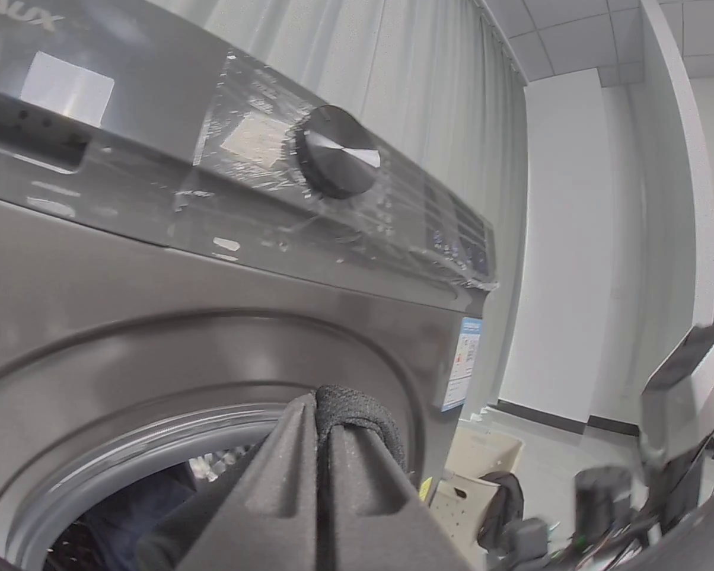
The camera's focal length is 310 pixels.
**Question:** Compared with the surface at (520,172), is the surface at (200,258) closer to the camera?
**Answer:** yes

**Question:** Depth of the surface at (214,385) from the viewer? No need to be exact. Write numbers in words.
**Answer:** sixteen centimetres

**Question:** If I'm looking through this camera, how far away is the surface at (154,136)? No need to be exact. Write numbers in words.
**Answer:** ten centimetres

**Question:** Which is closer to the camera if you compare the surface at (95,209) and the surface at (408,334)?
**Answer:** the surface at (95,209)

**Question:** In this picture, how far from the camera is the surface at (317,260)? No need to be exact. Write numbers in words.
**Answer:** nineteen centimetres

**Question:** Distance, the surface at (200,258) to the surface at (408,334)? No need to be exact. Write numbers in words.
**Answer:** nineteen centimetres

**Question:** Please give distance of the surface at (214,385) from the surface at (317,260). No need to be exact. Write numbers in words.
**Answer:** ten centimetres

